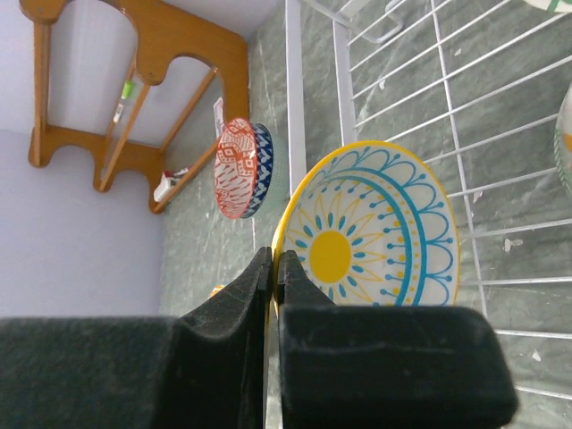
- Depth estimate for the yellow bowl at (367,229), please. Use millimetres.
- roughly 197 mm
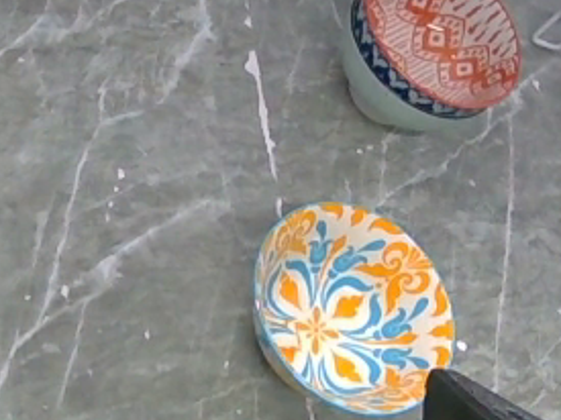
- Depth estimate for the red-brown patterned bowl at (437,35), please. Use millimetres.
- roughly 579 mm
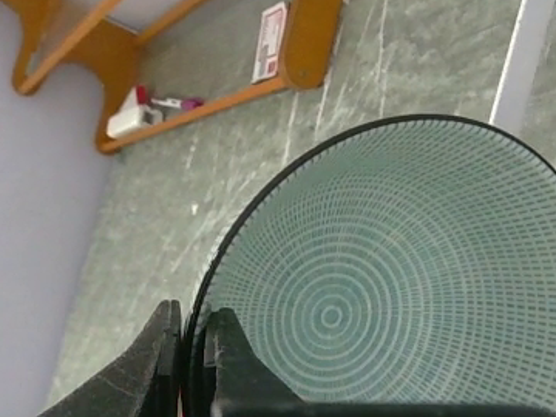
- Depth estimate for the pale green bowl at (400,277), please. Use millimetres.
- roughly 168 mm
